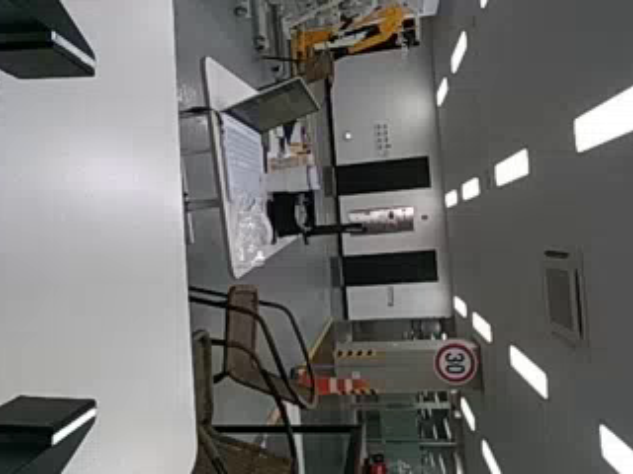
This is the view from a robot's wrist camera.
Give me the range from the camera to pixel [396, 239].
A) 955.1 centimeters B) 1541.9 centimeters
A
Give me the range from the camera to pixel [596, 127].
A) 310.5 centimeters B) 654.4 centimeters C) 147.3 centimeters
A
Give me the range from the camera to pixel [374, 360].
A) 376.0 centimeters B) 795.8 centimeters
B
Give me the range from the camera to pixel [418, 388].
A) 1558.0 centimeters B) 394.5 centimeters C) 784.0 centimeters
C
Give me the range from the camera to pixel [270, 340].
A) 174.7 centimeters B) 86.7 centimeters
A
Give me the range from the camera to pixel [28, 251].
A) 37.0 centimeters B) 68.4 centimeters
A
